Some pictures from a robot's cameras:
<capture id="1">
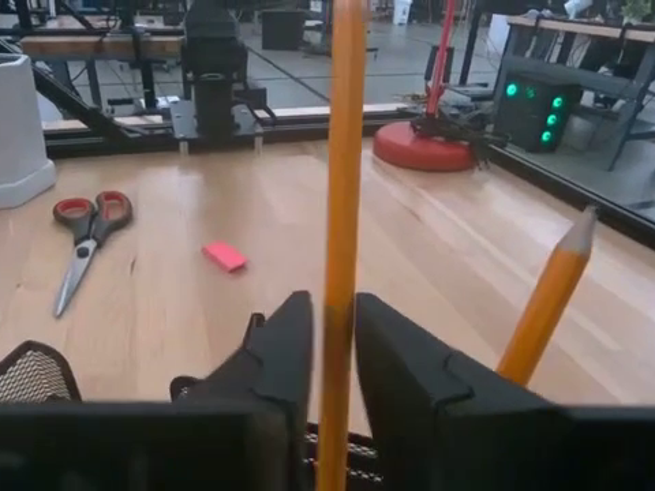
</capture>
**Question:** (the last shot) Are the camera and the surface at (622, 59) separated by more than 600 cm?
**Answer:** no

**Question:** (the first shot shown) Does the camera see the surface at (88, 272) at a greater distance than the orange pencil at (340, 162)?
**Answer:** yes

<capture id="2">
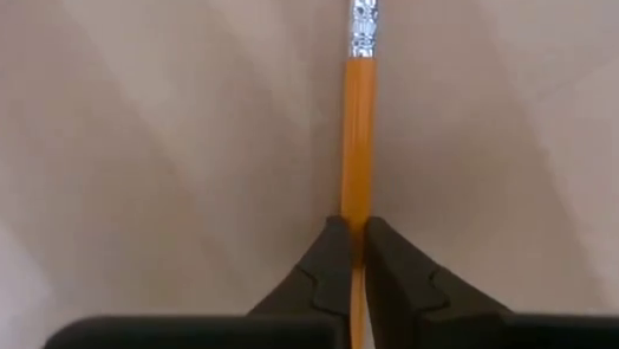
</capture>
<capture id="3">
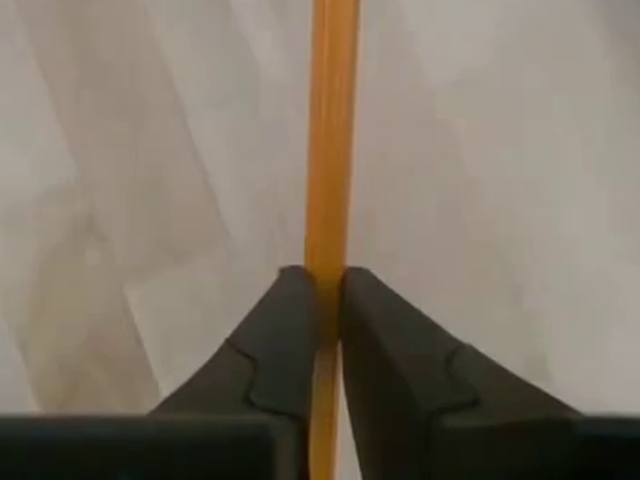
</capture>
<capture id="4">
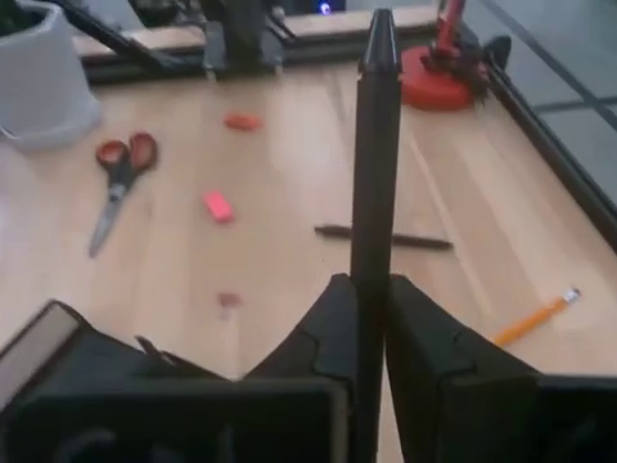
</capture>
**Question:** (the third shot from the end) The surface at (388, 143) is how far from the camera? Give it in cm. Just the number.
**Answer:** 10.2

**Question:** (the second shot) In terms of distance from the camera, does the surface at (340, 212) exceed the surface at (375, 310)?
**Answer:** yes

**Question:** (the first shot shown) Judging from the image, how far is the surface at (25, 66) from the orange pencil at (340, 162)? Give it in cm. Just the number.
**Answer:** 48.7

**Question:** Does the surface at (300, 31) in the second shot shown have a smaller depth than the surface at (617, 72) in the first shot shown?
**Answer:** yes

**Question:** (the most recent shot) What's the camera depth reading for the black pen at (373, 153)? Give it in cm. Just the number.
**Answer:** 8.8

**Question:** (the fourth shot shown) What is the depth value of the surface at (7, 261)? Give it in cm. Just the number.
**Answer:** 44.7

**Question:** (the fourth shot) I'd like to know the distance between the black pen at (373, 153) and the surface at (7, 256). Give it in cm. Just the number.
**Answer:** 49.3

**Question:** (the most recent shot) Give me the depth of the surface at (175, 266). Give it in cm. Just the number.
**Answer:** 42.9

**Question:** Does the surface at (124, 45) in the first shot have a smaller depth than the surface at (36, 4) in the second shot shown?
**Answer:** no

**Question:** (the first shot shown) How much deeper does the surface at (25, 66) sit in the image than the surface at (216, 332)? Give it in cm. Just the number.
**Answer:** 11.6

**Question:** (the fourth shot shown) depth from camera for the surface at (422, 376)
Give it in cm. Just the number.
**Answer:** 6.8

